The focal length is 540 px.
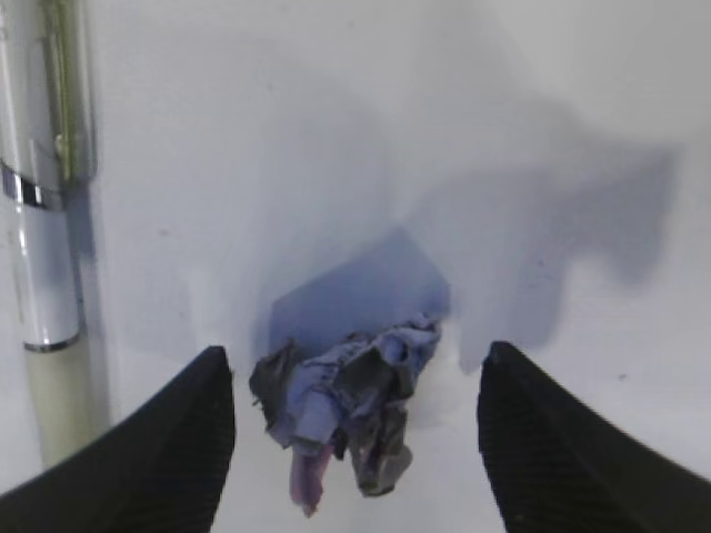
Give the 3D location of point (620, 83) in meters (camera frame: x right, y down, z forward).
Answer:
(0.055, -0.034, 0.115)

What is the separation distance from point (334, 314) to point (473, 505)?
0.07 m

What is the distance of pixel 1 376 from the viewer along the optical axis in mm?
136

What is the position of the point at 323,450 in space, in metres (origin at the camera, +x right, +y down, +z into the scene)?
(-0.007, 0.043, 0.116)

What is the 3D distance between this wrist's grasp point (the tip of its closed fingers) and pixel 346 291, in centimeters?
1.6

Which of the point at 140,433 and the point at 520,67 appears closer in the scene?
the point at 140,433

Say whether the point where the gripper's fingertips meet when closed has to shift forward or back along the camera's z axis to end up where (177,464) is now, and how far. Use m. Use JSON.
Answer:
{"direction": "back", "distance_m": 0.035}

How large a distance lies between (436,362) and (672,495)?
0.07 meters

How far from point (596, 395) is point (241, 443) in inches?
3.53

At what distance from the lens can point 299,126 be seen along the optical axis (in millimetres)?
119

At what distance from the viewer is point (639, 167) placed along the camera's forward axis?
0.393ft

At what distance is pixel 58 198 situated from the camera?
0.12m

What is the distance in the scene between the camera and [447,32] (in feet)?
0.37

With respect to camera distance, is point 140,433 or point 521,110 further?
point 521,110

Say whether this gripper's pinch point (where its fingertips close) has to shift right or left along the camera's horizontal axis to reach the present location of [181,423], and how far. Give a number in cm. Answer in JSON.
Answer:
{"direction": "left", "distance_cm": 2.7}

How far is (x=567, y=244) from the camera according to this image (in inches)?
4.91

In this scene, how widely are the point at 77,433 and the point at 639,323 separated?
0.445 feet

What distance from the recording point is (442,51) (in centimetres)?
11.4

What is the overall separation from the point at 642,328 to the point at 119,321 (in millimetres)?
125

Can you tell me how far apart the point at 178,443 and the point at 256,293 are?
47 mm

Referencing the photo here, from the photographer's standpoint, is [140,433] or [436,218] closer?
[140,433]

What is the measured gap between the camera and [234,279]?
12.8 centimetres

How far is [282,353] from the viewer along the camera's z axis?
122 mm

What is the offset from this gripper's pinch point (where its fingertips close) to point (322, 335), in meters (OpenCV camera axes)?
(-0.007, -0.003, 0.011)

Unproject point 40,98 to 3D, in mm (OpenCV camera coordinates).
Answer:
(-64, -30, 111)
